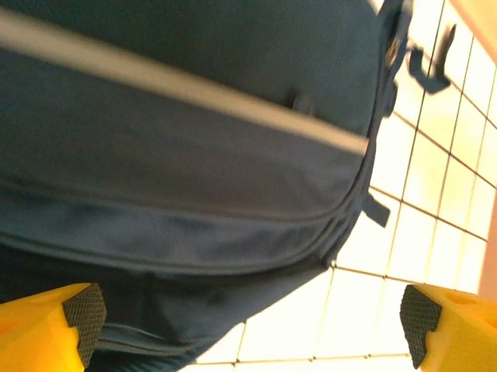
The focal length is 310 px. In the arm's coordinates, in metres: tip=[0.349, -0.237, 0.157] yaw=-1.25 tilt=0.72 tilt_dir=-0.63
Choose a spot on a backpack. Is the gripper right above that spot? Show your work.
Backpack: at (189, 139)
Spot straight below the gripper: (164, 247)
Offset right in the picture ≈ 0.008 m
Offset up in the picture ≈ 0.054 m
Picture right, in the arm's axes = (cos(yaw), sin(yaw)) = (cos(-1.25), sin(-1.25)) = (0.315, -0.949)
Picture up, in the arm's axes = (-sin(yaw), cos(yaw)) = (0.949, 0.315)
Move = offset right · picture right + offset up · picture up = 0.008 · (0.315, -0.949) + 0.054 · (0.949, 0.315) = (0.054, 0.009) m
New position = tip + move = (0.349, -0.237) + (0.054, 0.009) = (0.403, -0.228) m
Length of the move = √(0.054² + 0.009²) = 0.055 m
Lined up (within 0.02 m)? 0.055 ≥ 0.02, so no
